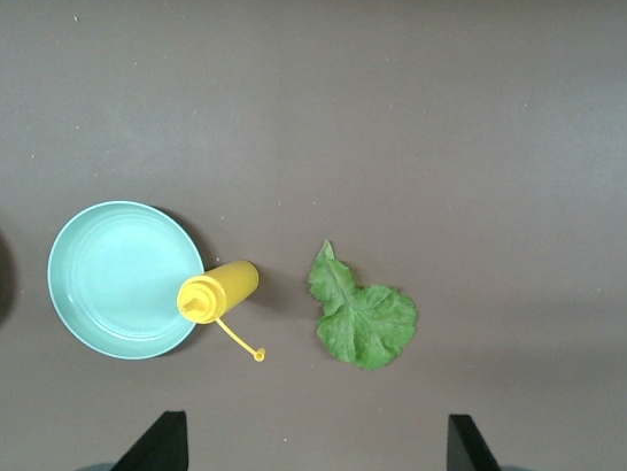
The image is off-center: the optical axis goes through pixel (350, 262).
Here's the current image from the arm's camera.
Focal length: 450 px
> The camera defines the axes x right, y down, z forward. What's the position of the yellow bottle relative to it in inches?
[-5.3, 1.2, 16.3]
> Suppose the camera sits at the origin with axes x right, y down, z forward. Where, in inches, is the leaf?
[0.8, 3.0, 21.9]
